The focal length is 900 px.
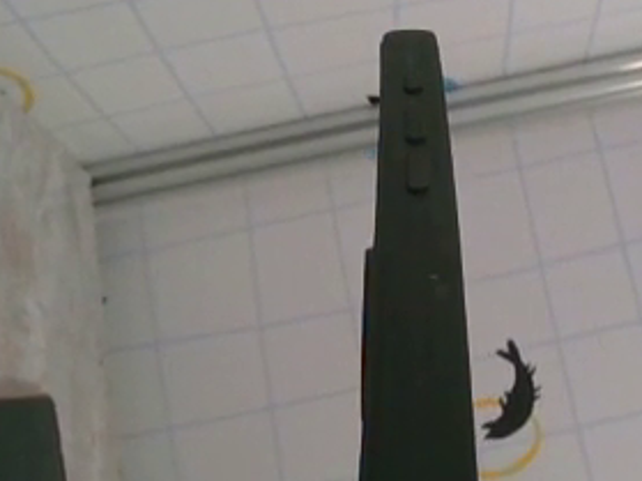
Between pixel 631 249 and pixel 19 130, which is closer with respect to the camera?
pixel 19 130

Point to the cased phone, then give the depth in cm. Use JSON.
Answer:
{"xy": [1, 466], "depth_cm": 49.9}

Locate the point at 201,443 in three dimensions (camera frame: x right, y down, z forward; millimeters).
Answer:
(-101, 173, 778)

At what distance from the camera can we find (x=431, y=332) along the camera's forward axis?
0.320ft

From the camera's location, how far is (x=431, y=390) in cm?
9.2

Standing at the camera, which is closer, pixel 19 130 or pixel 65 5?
pixel 65 5

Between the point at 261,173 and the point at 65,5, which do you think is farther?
the point at 261,173

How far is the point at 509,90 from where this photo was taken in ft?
2.621

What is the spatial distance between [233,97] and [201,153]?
0.082 meters

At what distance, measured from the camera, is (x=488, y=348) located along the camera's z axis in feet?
2.514

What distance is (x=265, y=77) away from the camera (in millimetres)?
735

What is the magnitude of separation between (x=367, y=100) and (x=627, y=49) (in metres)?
0.236

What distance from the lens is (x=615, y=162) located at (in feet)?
2.603

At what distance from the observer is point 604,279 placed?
0.768 meters

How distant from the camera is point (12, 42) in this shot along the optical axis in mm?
635

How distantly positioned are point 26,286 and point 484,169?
406mm

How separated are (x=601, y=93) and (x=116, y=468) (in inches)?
20.32

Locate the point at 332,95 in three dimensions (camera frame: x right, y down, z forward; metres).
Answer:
(0.011, -0.124, 0.783)
